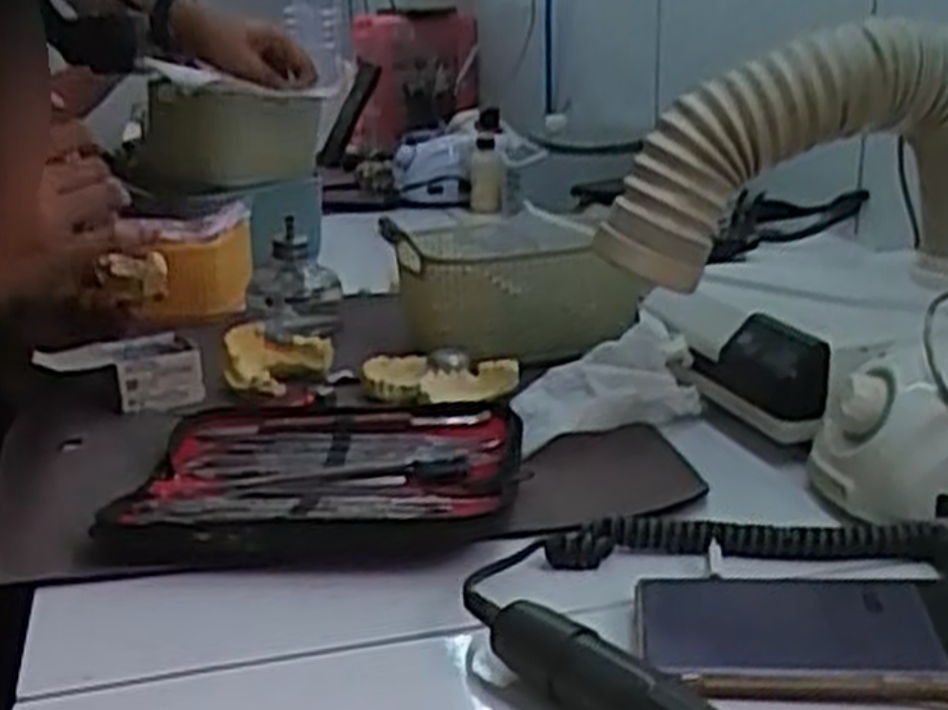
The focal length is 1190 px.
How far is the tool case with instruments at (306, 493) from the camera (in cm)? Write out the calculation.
Endpoints: (114, 499), (517, 493)
True size ≈ 20.8 cm
Apparent size = √((517 - 114)² + (499 - 493)²) = 403 px
Depth = focal length × true size / apparent size = 1190 × 20.8 / 403 = 61.4 cm
